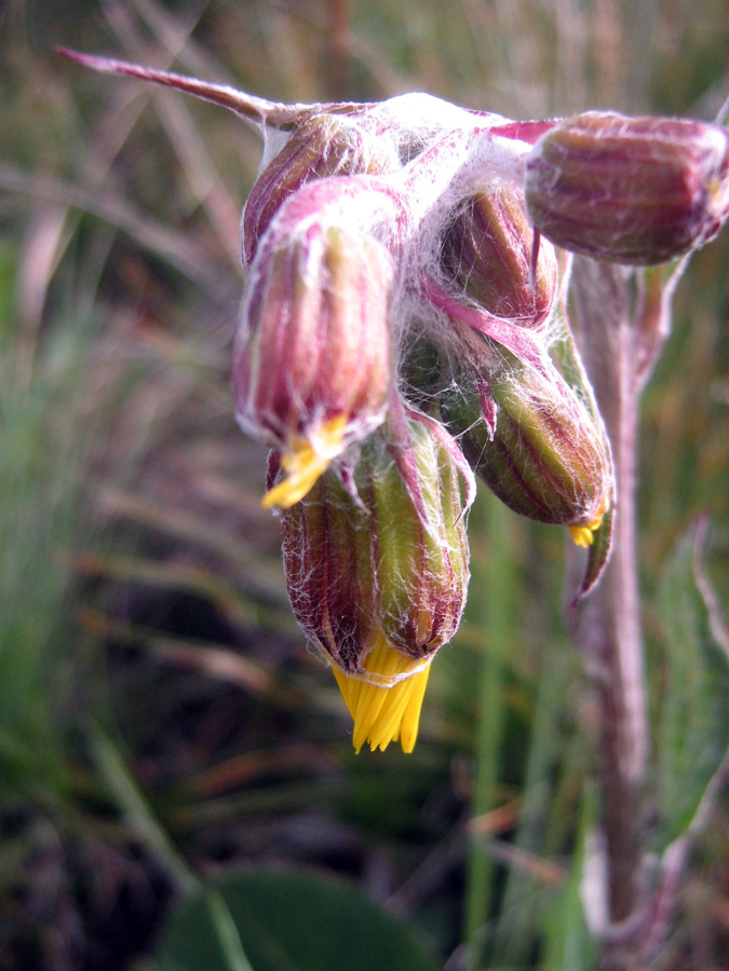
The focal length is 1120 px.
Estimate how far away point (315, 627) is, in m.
0.05
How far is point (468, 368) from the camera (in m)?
0.05
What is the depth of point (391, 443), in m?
0.05
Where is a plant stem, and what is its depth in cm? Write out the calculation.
Location: (617, 588)
Endpoints: (606, 264), (628, 966)
Size in pixels = √((628 - 606)² + (966 - 264)²) = 702 px
Actual size ≈ 4.1 cm
Depth = focal length · actual size / size in pixels = 1120 · 4.1 / 702 = 6.5 cm
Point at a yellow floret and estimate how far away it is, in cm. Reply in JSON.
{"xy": [386, 701], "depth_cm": 5.4}
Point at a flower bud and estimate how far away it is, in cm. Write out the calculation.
Location: (383, 572)
Endpoints: (358, 750), (403, 416)
Size in pixels = √((403 - 358)² + (750 - 416)²) = 337 px
Actual size ≈ 1.5 cm
Depth = focal length · actual size / size in pixels = 1120 · 1.5 / 337 = 5.0 cm
